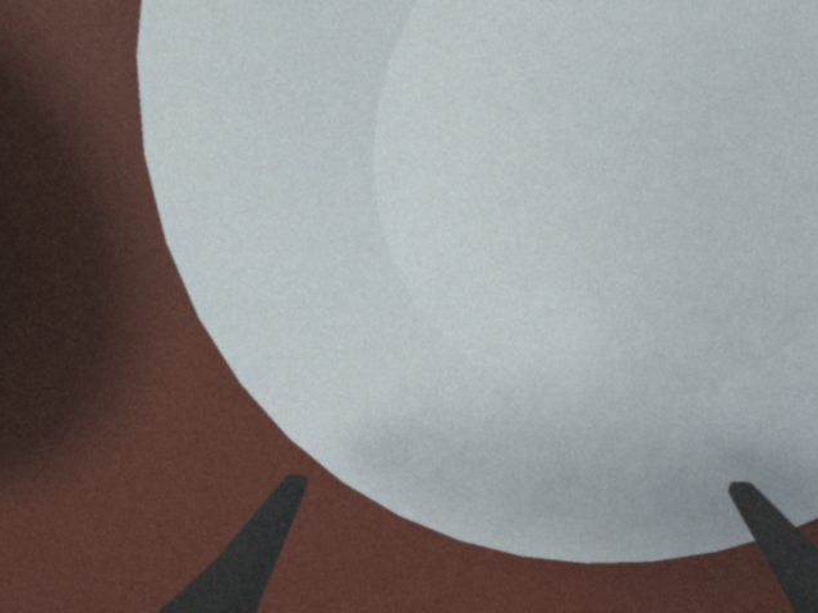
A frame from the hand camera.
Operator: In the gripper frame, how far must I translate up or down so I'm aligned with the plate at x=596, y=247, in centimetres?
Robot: From the hand camera's perspective, the plate at x=596, y=247 is offset from the gripper centerline by 4.9 cm up.
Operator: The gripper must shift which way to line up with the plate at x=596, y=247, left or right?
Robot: The side of the gripper that the plate at x=596, y=247 is on is the right.
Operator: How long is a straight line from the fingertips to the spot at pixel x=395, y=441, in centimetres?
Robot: The straight-line distance between the gripper tips and the spot at pixel x=395, y=441 is 4.7 cm.
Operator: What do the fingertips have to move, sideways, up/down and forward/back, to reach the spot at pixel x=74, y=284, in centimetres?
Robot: Expressed in the hand's own frame, the displacement to the spot at pixel x=74, y=284 is 13.2 cm left, 3.7 cm up and 4.2 cm forward.
